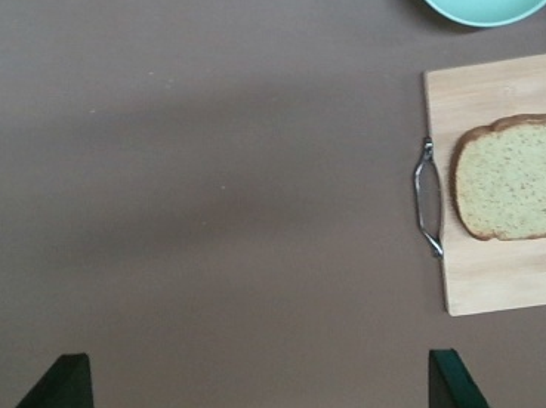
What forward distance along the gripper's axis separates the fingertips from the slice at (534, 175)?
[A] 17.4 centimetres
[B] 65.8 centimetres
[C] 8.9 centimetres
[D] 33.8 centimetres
D
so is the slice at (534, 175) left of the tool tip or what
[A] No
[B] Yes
A
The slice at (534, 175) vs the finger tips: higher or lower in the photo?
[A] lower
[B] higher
B
